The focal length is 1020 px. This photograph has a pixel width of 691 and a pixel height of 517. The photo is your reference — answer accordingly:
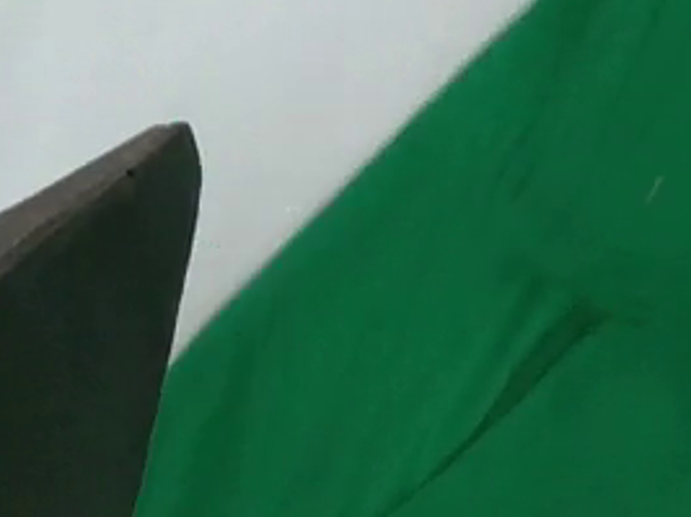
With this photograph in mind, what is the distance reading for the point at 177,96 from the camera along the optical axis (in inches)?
21.33

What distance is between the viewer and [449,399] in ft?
1.408

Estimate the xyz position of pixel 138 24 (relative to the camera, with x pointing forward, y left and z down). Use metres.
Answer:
(0.570, 0.115, -0.133)

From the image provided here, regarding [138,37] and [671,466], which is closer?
[671,466]

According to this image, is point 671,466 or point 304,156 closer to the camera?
point 671,466

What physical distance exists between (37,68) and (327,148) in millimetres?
196

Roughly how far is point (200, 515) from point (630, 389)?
18.8 cm

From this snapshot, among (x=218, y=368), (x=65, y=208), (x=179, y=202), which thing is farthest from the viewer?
(x=218, y=368)

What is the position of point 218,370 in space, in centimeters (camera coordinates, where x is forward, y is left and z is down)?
(47.1, 5.5, 4.8)

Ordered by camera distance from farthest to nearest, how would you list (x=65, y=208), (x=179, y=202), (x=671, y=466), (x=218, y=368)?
(x=218, y=368), (x=671, y=466), (x=179, y=202), (x=65, y=208)

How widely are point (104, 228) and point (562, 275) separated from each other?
1.047 feet

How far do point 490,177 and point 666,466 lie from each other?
0.476 ft

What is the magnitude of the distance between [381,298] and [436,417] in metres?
0.058

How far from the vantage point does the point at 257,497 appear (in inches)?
17.70

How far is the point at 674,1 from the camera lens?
1.426 feet

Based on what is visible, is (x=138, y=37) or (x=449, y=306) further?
(x=138, y=37)

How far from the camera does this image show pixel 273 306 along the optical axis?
472 millimetres

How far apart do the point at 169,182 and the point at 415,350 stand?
0.303 metres

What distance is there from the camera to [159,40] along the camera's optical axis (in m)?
0.560

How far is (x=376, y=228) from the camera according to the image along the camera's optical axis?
466 mm

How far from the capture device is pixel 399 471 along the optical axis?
16.93 inches

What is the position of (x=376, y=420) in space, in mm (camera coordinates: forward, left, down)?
(440, -14, 66)

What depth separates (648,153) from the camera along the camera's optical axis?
42.0 cm
